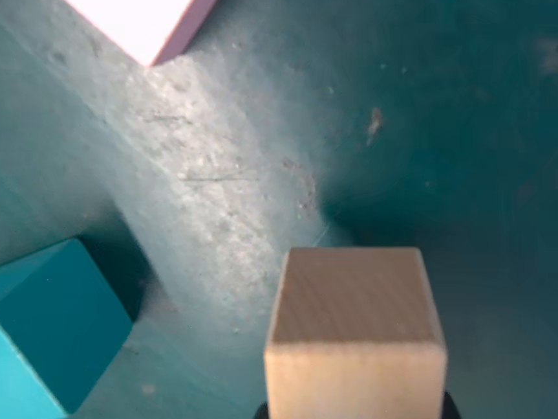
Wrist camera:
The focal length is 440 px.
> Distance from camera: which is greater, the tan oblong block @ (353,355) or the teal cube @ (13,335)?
The teal cube.
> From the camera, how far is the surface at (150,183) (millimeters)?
Approximately 114 millimeters.
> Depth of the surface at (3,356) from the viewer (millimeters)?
Approximately 104 millimeters.
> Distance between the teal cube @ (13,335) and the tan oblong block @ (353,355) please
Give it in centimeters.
Approximately 7.4 centimeters.
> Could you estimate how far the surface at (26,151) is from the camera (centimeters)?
Approximately 11.7 centimeters.
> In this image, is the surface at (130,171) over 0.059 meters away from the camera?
Yes.
